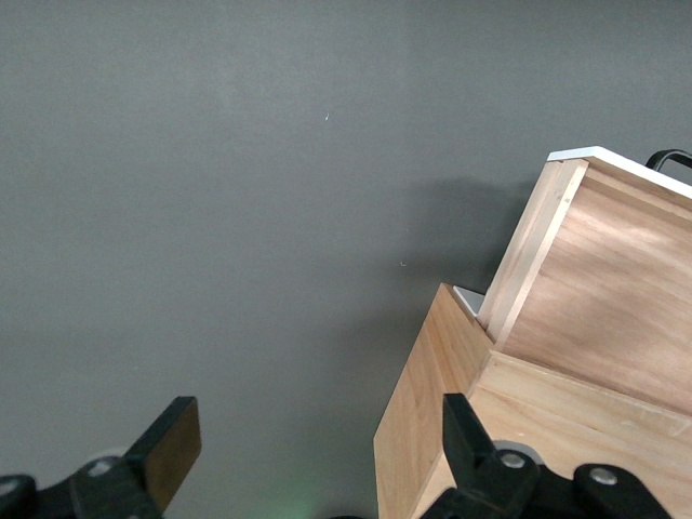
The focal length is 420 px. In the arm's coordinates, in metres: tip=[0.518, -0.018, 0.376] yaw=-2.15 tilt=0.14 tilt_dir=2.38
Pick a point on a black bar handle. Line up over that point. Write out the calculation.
Black bar handle: at (676, 156)
Where the gripper would land: (348, 245)
Offset right in the image ≈ 0.300 m
Offset up in the image ≈ 0.103 m
Image right, in the arm's axes = (cos(yaw), sin(yaw)) = (cos(-2.15), sin(-2.15)) = (-0.547, -0.837)
Image up, in the arm's axes = (-sin(yaw), cos(yaw)) = (0.837, -0.547)
Move = offset right * image right + offset up * image up = 0.300 * (-0.547, -0.837) + 0.103 * (0.837, -0.547) = (-0.078, -0.307) m
Target = tip + move = (0.518, -0.018) + (-0.078, -0.307) = (0.440, -0.325) m
Length of the move = sqrt((-0.078)^2 + (-0.307)^2) = 0.317 m
Lined up already (within 0.02 m)? 0.317 >= 0.02, so no
